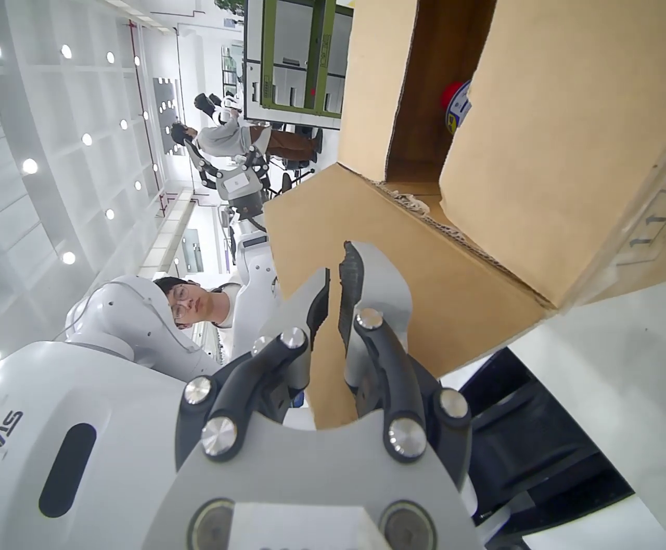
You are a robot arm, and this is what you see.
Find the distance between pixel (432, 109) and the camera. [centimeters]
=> About 32.8 cm
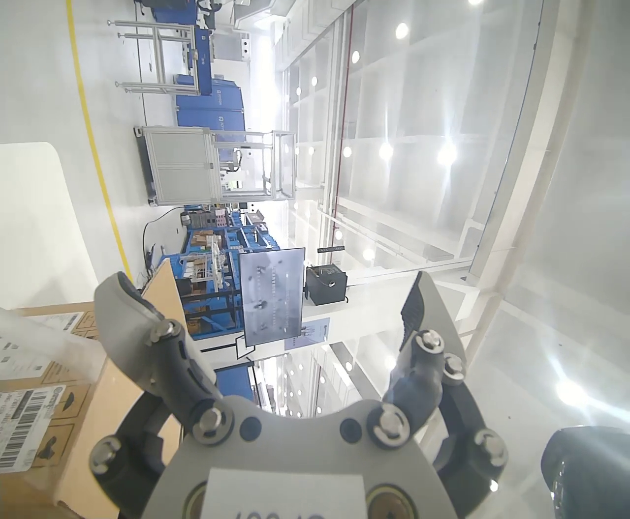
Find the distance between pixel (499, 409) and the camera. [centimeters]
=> About 416.8 cm
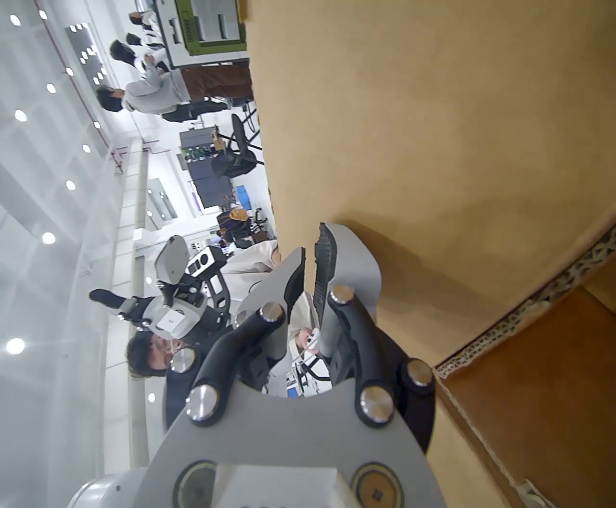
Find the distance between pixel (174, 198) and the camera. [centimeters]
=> About 627.6 cm
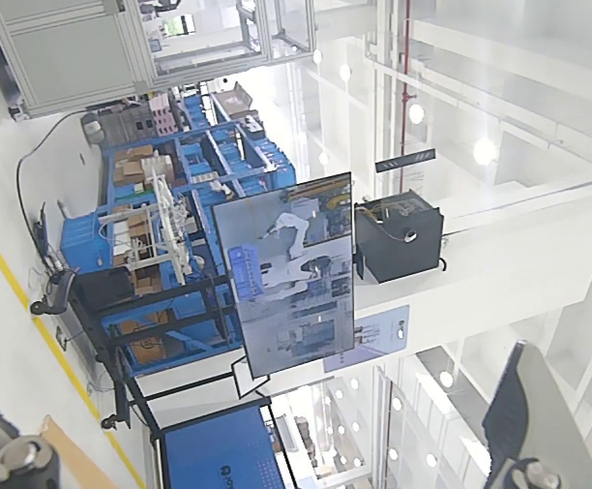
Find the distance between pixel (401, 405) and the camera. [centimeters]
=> About 724.3 cm
